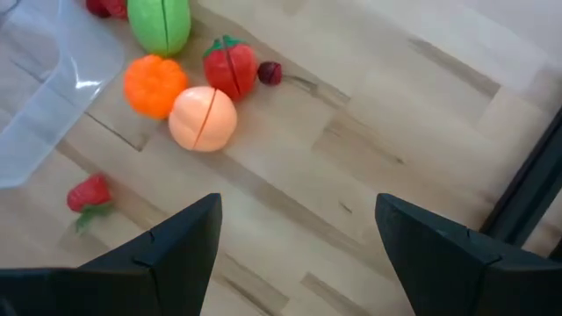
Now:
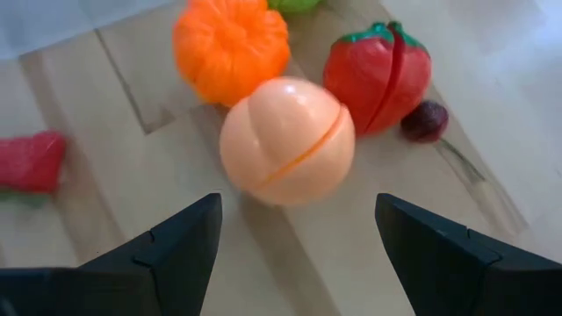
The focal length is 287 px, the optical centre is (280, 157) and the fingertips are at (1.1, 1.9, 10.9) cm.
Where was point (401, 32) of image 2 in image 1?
[226, 40]
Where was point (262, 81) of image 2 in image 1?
[176, 97]
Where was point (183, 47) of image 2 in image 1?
[134, 101]
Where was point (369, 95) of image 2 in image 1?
[226, 78]
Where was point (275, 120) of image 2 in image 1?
[187, 113]
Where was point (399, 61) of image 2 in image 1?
[229, 56]
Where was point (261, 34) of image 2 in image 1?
[165, 76]
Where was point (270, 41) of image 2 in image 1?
[172, 76]
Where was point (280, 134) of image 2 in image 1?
[192, 118]
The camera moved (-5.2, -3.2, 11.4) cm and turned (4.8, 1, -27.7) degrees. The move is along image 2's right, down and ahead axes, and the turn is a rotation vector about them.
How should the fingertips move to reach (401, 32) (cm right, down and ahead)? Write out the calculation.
In image 1: (226, 40)
Lens distortion: small
With the camera's turn undone = (226, 40) rotated by (-4.8, -1, 27.7) degrees = (276, 54)
Parallax in x = 276 − 401 = -125 px
Pixels from centre = 276 − 280 = -4 px
Depth = (focal length × move right − pixels from centre × move ahead) ÷ parallax = (287 × (-5.2) − (-4) × 11.4) ÷ (-125) = (-1492.4 − (-45.6)) ÷ (-125) = -1446.8 ÷ (-125) = 11.6 cm
Right of the camera = (x − centre x) × depth ÷ focal length = (401 − 280) × 11.6 ÷ 287 = 4.9 cm
Down from the camera = (y − centre y) × depth ÷ focal length = (32 − 157) × 11.6 ÷ 287 = -5.1 cm
From the fingertips = (right, down, depth) − fingertips = (4.9, -5.1, 11.6) − (1.1, 1.9, 10.9) = (3.8, -7.0, 0.7) cm
Is that point where the fingertips would close? no
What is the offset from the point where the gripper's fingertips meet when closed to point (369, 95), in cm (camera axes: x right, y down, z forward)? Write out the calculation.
In image 1: (226, 78)
Lens distortion: small
With the camera's turn undone = (226, 78) rotated by (-4.8, -1, 27.7) degrees = (259, 86)
Parallax in x = 259 − 369 = -110 px
Pixels from centre = 259 − 280 = -21 px
Depth = (focal length × move right − pixels from centre × move ahead) ÷ parallax = (287 × (-5.2) − (-21) × 11.4) ÷ (-110) = (-1492.4 − (-239.4)) ÷ (-110) = -1253 ÷ (-110) = 11.4 cm
Right of the camera = (x − centre x) × depth ÷ focal length = (369 − 280) × 11.4 ÷ 287 = 3.5 cm
Down from the camera = (y − centre y) × depth ÷ focal length = (95 − 157) × 11.4 ÷ 287 = -2.5 cm
From the fingertips = (right, down, depth) − fingertips = (3.5, -2.5, 11.4) − (1.1, 1.9, 10.9) = (2.4, -4.4, 0.5) cm
Is that point where the fingertips would close? no
